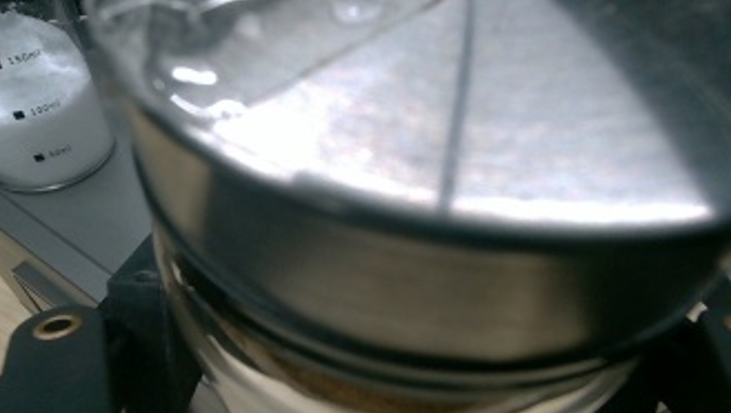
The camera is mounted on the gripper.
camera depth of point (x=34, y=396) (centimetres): 4.9
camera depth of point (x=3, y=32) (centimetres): 16.3
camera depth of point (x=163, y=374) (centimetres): 7.0
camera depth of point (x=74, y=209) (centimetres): 19.7
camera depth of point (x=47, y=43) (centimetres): 17.5
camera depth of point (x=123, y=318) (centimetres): 7.0
